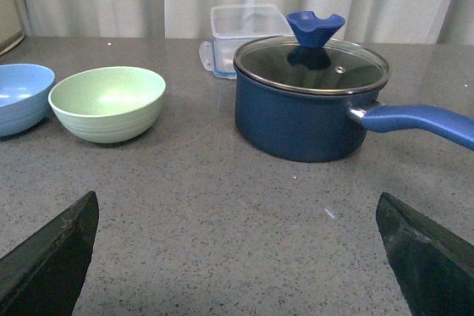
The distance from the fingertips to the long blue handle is 233 millimetres.
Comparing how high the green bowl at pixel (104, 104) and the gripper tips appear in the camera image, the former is higher.
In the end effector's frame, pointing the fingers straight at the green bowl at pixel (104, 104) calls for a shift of 141 millimetres left and 131 millimetres down.
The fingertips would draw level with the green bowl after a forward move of 326 millimetres.
